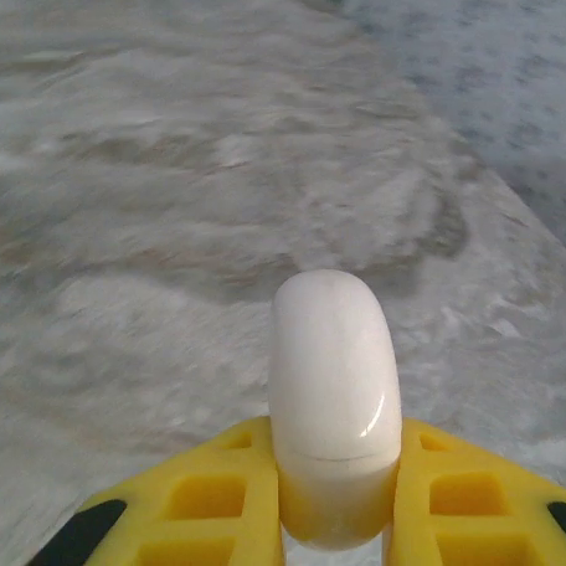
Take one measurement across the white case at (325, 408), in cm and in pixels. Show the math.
True size ≈ 2.0 cm
Edge pixels: (271, 413), (399, 403)
Size in pixels = sqrt((399 - 271)^2 + (413 - 403)^2) = 128 px
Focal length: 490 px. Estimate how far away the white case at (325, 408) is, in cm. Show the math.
Depth = focal length * true size / size in pixels = 490 * 2.0 / 128 = 7.7 cm
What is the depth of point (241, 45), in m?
0.51
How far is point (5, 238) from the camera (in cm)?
27.1
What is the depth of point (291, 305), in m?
0.08
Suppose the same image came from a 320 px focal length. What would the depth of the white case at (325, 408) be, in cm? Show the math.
Depth = focal length * true size / size in pixels = 320 * 2.0 / 128 = 5.0 cm
